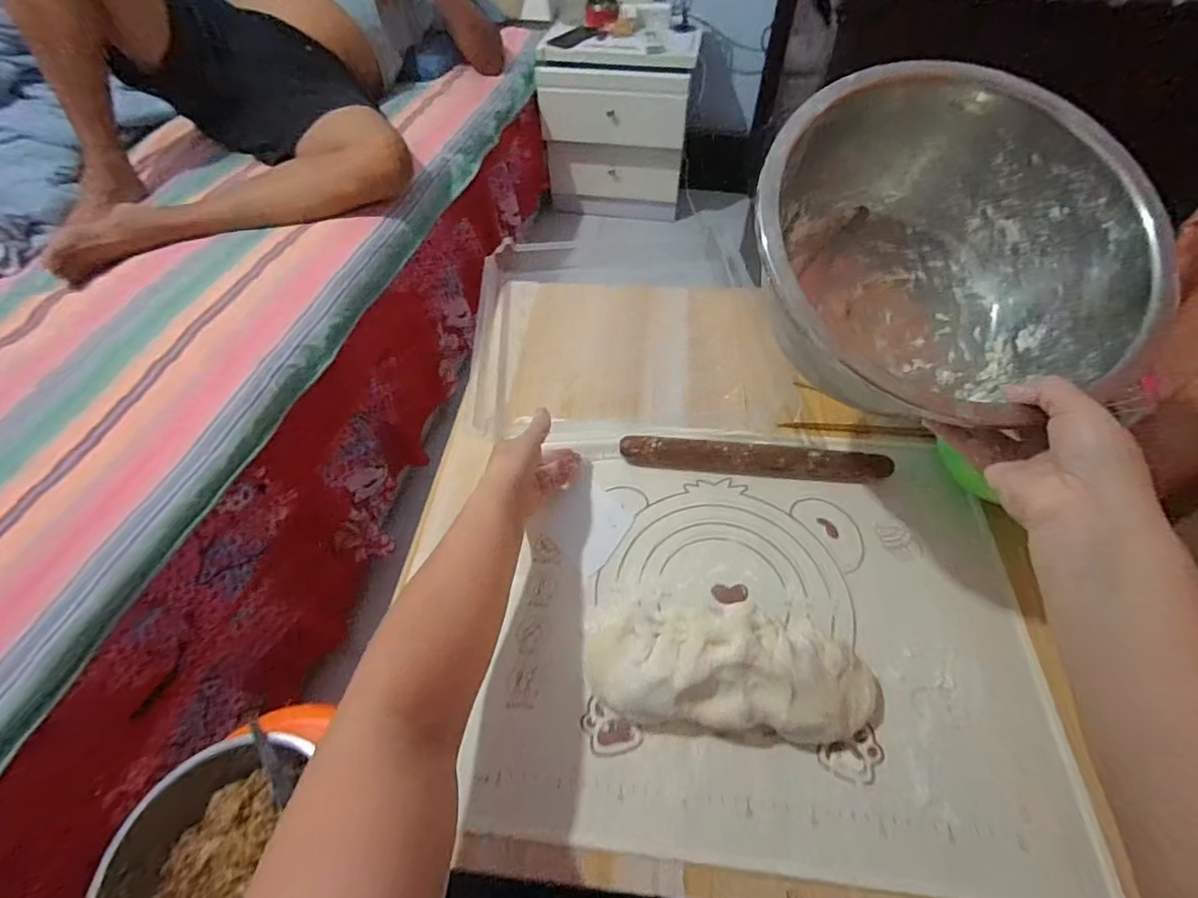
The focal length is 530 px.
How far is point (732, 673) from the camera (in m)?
0.402
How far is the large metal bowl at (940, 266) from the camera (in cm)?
44.8
